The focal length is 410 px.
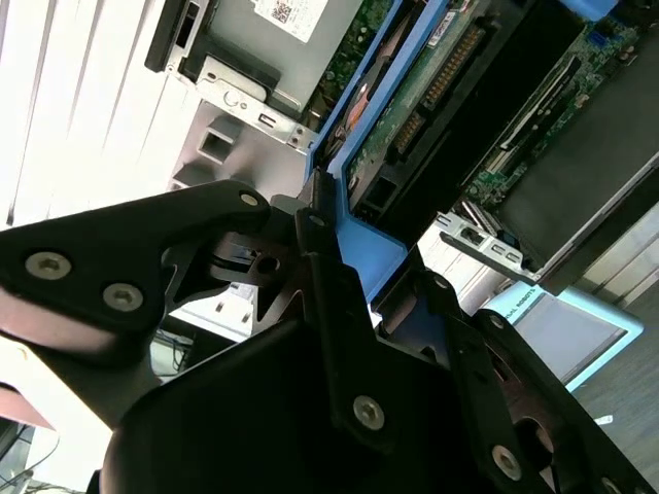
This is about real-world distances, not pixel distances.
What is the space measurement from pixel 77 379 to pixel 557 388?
0.347ft

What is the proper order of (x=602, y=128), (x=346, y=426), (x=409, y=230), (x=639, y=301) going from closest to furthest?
1. (x=346, y=426)
2. (x=409, y=230)
3. (x=602, y=128)
4. (x=639, y=301)

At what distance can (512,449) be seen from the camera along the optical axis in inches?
2.87

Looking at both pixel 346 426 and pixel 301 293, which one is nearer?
pixel 346 426

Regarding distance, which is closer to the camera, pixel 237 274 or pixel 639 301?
pixel 237 274

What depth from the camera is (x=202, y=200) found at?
0.099 metres

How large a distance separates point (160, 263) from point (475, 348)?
7.2cm

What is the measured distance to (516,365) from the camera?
10.6 cm

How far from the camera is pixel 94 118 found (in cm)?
43.8

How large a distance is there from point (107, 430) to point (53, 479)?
2386mm

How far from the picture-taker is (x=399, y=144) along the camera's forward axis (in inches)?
5.07

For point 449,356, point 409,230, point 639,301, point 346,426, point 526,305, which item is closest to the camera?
point 346,426

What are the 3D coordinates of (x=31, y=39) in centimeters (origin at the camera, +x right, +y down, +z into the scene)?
(-29.4, -20.3, 39.9)

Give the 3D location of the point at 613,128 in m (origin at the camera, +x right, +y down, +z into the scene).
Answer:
(0.247, -0.101, 0.350)

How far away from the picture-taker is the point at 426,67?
0.128 metres

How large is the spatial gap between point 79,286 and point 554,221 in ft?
1.238

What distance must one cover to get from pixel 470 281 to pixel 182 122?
406 mm

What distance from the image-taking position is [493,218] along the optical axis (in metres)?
0.447

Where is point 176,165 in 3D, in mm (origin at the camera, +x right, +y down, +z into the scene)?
(-172, -90, 460)

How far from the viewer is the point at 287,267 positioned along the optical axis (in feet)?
0.366

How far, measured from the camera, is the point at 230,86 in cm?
26.2

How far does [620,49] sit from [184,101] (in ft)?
1.427

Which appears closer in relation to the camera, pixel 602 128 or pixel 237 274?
pixel 237 274
